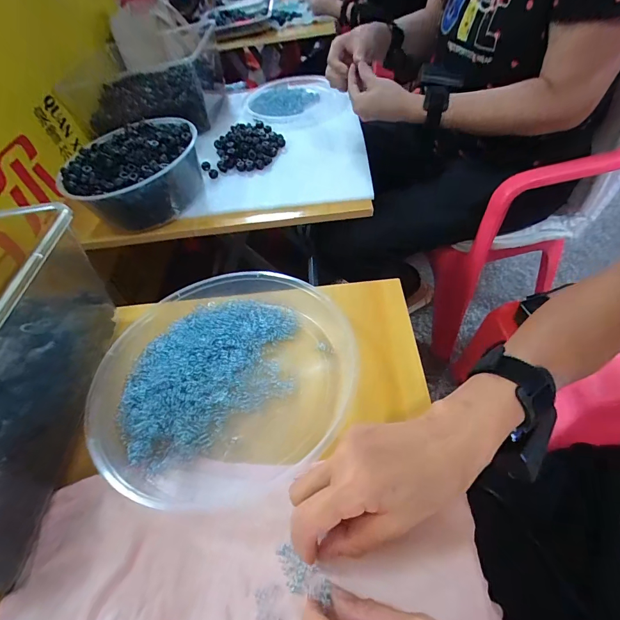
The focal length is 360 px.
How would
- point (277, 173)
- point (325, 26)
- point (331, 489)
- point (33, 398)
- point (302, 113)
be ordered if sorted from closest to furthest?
point (331, 489), point (33, 398), point (277, 173), point (302, 113), point (325, 26)

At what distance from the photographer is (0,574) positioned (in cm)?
25.6

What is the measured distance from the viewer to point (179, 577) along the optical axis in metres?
0.254

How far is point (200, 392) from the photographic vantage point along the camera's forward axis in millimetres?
330

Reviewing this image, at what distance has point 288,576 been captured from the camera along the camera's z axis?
0.246 m

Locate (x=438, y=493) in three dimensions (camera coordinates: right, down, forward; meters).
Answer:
(0.081, 0.115, 0.224)

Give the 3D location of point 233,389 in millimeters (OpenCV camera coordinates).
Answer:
(-71, 74, 333)

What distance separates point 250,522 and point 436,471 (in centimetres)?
14.4

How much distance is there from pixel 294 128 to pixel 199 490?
2.247 ft

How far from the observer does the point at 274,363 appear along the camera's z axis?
352mm

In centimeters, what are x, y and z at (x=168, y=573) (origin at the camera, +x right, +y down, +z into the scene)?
(-10.1, 18.9, 25.6)

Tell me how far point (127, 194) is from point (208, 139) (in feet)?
0.941

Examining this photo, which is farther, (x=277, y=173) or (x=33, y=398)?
(x=277, y=173)

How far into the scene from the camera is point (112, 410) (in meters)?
0.335

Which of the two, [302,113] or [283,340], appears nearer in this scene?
[283,340]

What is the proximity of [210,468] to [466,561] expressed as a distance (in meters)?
0.198

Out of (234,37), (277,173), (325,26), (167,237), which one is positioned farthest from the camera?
(234,37)

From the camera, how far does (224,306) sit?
39.6 centimetres

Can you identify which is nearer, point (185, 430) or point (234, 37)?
point (185, 430)

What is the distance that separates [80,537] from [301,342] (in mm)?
236

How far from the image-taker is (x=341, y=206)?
0.578 metres

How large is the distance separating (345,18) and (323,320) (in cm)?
118.3

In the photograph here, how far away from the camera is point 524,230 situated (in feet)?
2.273
